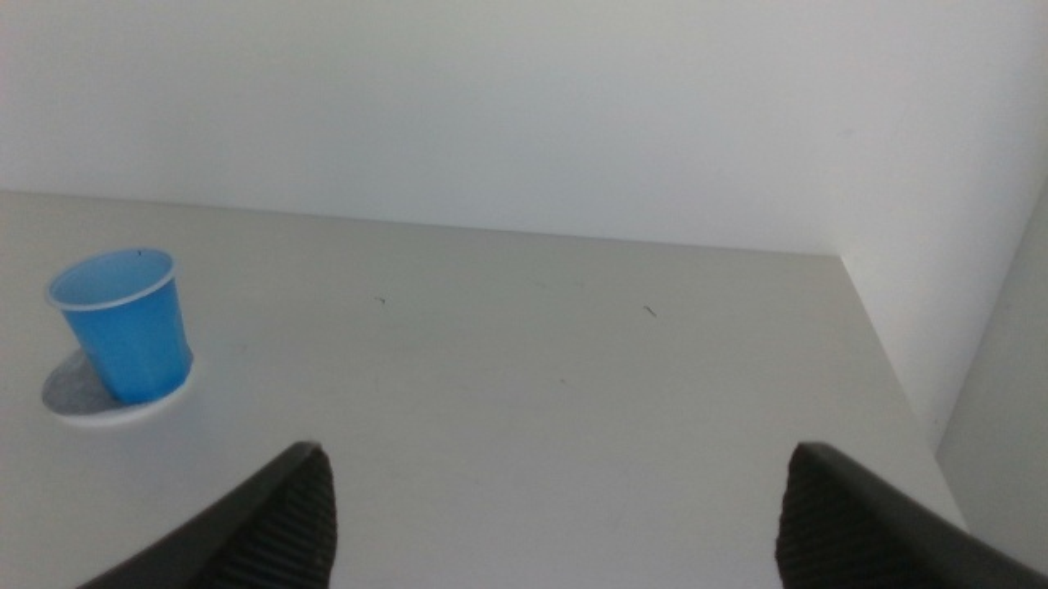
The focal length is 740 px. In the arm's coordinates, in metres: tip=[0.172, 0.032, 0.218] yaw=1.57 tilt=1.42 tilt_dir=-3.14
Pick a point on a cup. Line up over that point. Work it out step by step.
Cup: at (115, 295)
Going straight down, the gripper lands: below the picture
Error right in the picture ≈ -0.254 m
Error up in the picture ≈ 0.305 m
Picture right, in the arm's axes = (cos(yaw), sin(yaw)) = (cos(1.57), sin(1.57)) = (0.001, 1.000)
Picture up, in the arm's axes = (-sin(yaw), cos(yaw)) = (-1.000, 0.001)
Move = error right · picture right + error up · picture up = -0.254 · (0.001, 1.000) + 0.305 · (-1.000, 0.001) = (-0.305, -0.254) m
Goal = tip + move = (0.172, 0.032) + (-0.305, -0.254) = (-0.133, -0.222) m
Length of the move = √((-0.305)² + (-0.254)²) = 0.397 m
Lined up already (within 0.02 m)? 0.397 ≥ 0.02, so no
